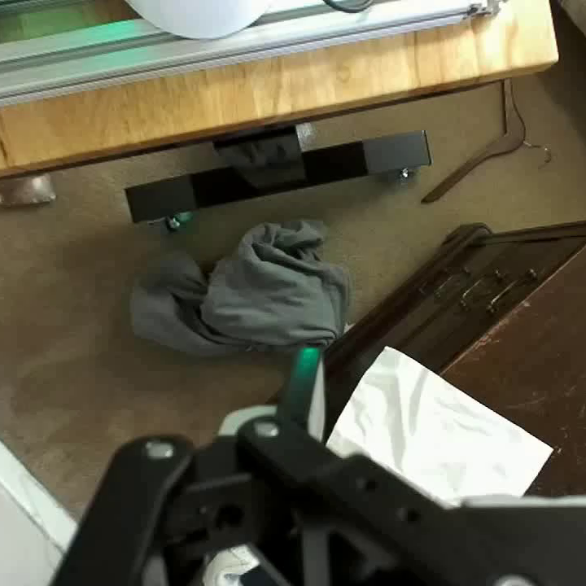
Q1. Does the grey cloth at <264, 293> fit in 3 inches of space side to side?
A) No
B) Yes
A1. A)

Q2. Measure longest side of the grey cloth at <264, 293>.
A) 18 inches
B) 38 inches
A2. A)

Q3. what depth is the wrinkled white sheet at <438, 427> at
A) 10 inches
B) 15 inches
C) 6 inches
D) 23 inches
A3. D)

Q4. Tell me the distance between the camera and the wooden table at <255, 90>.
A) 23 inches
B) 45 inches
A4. A)

